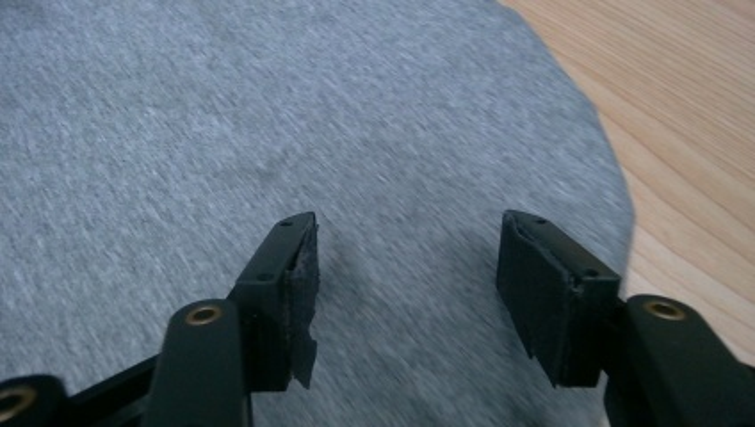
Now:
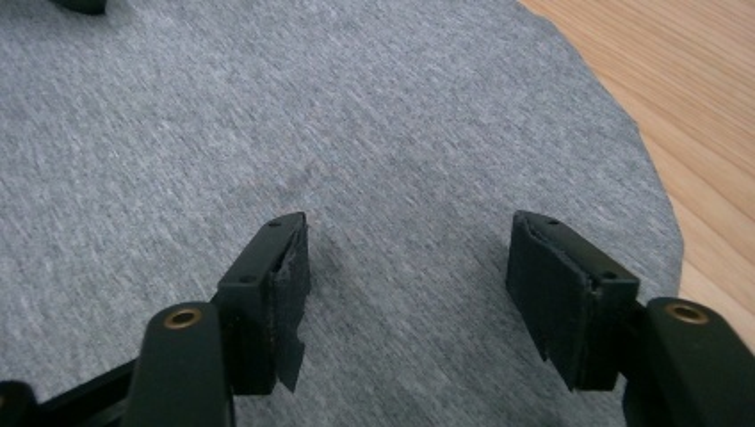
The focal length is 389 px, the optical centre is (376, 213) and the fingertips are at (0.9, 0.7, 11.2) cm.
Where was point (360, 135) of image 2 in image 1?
[335, 119]
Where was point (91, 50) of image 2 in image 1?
[73, 35]
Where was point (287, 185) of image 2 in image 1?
[266, 167]
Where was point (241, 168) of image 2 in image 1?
[223, 152]
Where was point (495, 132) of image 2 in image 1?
[463, 115]
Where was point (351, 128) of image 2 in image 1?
[327, 113]
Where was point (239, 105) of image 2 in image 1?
[220, 92]
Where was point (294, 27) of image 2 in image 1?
[273, 19]
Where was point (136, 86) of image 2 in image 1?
[120, 73]
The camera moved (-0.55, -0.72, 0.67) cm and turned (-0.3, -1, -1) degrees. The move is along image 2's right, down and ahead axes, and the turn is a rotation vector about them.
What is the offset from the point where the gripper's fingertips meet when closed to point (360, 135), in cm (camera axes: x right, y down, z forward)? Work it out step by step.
In image 1: (335, 119)
Lens distortion: small
Corrected for the turn = (335, 119) rotated by (0.3, 1, 1) degrees = (343, 116)
Shift in y = 116 - 135 = -19 px
Pixels from centre = 116 - 213 = -97 px
Depth = (focal length · move down - pixels from centre · move ahead) / shift = (389 · (-0.72) - (-97) · 0.67) / (-19) = (-280.08 - (-64.99)) / (-19) = -215.09 / (-19) = 11.3 cm
Right of the camera = (x - centre x) · depth / focal length = (360 - 376) · 11.3 / 389 = -0.5 cm
Down from the camera = (y - centre y) · depth / focal length = (135 - 213) · 11.3 / 389 = -2.3 cm
Offset = (right, down, depth) - fingertips = (-0.5, -2.3, 11.3) - (0.9, 0.7, 11.2) = (-1.4, -3.0, 0.1) cm
Would closing now pinch that exact spot? no
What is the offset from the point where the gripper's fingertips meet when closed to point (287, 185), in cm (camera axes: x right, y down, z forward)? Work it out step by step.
In image 1: (266, 167)
Lens distortion: small
Corrected for the turn = (266, 167) rotated by (0.3, 1, 1) degrees = (274, 163)
Shift in y = 163 - 185 = -22 px
Pixels from centre = 163 - 213 = -50 px
Depth = (focal length · move down - pixels from centre · move ahead) / shift = (389 · (-0.72) - (-50) · 0.67) / (-22) = (-280.08 - (-33.5)) / (-22) = -246.58 / (-22) = 11.2 cm
Right of the camera = (x - centre x) · depth / focal length = (287 - 376) · 11.2 / 389 = -2.6 cm
Down from the camera = (y - centre y) · depth / focal length = (185 - 213) · 11.2 / 389 = -0.8 cm
Offset = (right, down, depth) - fingertips = (-2.6, -0.8, 11.2) - (0.9, 0.7, 11.2) = (-3.5, -1.5, 0.0) cm
Would closing now pinch that exact spot? maybe
